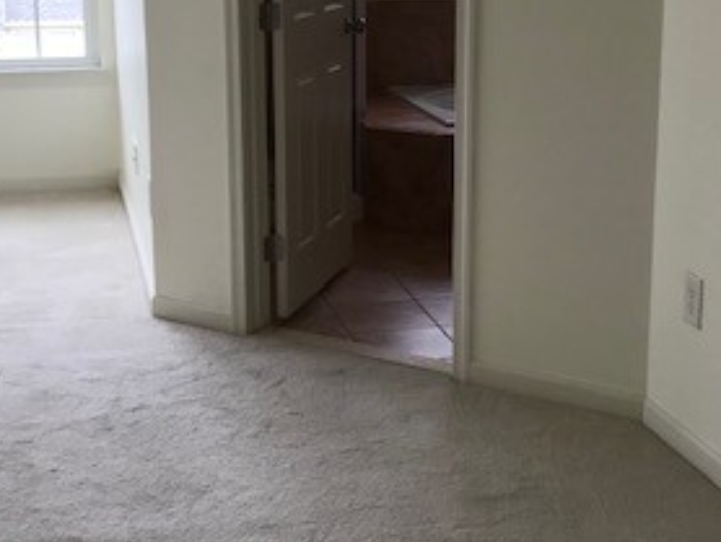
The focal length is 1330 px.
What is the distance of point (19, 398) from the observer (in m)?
3.88

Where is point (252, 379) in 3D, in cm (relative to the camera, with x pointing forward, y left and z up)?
(401, 32, -32)

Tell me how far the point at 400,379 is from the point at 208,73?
1150 mm

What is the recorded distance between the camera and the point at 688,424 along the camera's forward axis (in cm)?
343

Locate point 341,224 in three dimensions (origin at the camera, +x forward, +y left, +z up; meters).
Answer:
(5.02, 0.07, 0.18)

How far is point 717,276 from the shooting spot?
323cm

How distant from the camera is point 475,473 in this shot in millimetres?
3359

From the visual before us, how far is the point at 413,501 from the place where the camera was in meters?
3.22

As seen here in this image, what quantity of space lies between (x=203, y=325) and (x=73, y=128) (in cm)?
230

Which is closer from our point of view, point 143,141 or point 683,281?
point 683,281

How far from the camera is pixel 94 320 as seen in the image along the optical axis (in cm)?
456

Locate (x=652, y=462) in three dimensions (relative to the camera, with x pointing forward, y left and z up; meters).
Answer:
(3.41, -0.74, -0.49)

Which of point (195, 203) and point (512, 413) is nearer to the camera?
point (512, 413)

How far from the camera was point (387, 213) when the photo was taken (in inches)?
229

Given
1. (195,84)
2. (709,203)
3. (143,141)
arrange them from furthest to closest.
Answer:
(143,141), (195,84), (709,203)

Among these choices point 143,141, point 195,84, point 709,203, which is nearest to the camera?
point 709,203

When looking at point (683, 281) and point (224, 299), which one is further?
point (224, 299)

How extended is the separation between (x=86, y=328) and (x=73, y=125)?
219 cm

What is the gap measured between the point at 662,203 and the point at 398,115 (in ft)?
8.68

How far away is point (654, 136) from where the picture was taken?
3.46 m

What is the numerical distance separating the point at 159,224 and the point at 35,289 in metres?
0.69

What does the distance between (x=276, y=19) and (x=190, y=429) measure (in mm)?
1358

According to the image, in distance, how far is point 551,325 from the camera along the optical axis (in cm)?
377
